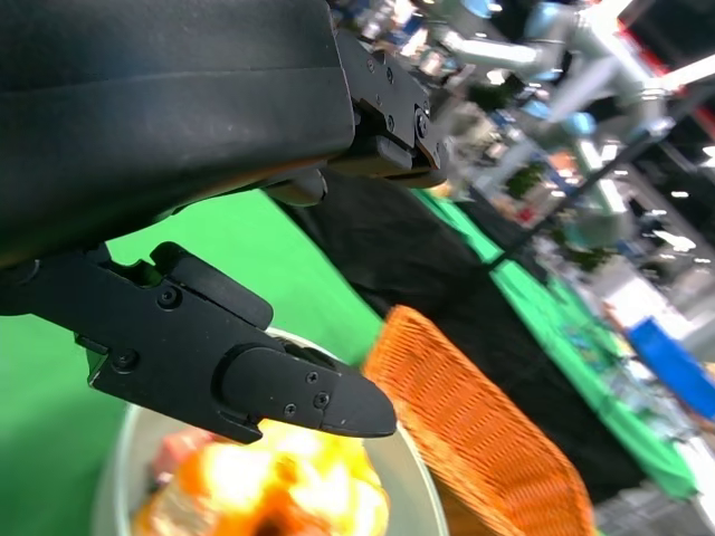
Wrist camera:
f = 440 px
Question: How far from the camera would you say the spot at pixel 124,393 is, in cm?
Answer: 6.8 cm

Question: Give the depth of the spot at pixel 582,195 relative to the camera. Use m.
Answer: 0.764 m

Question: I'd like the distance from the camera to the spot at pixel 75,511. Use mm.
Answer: 229 mm

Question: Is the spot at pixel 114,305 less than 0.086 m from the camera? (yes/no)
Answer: yes

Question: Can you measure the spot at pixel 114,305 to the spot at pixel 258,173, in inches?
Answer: 1.1 in

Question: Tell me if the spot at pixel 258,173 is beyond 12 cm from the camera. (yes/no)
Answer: no

